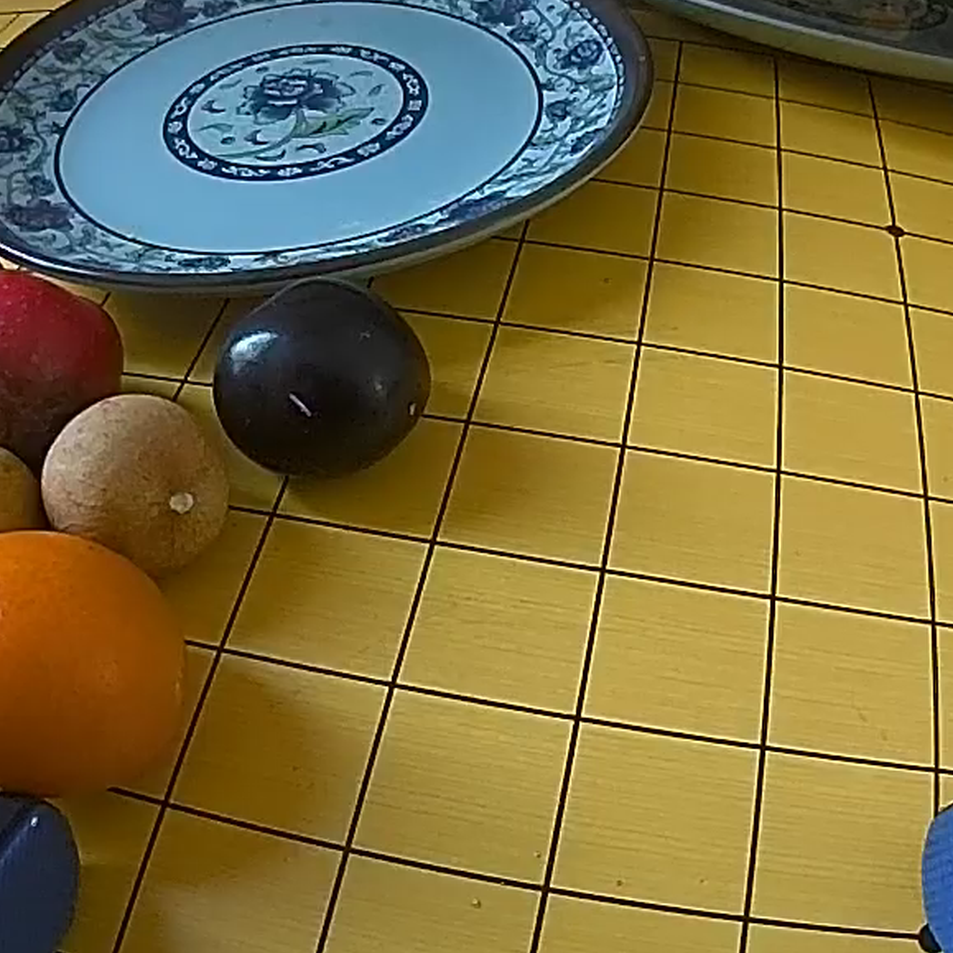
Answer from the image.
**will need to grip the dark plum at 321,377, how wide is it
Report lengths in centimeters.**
The physical width of the dark plum at 321,377 comes out to 2.9 centimeters.

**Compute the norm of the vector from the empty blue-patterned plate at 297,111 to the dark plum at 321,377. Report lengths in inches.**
The real-world distance between the empty blue-patterned plate at 297,111 and the dark plum at 321,377 is approximately 3.9 inches.

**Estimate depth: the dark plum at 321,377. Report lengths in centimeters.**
From the lens, the dark plum at 321,377 is about 13.0 centimeters away.

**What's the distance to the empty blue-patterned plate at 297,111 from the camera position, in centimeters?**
Measured from the camera, the empty blue-patterned plate at 297,111 is 20.0 centimeters away.

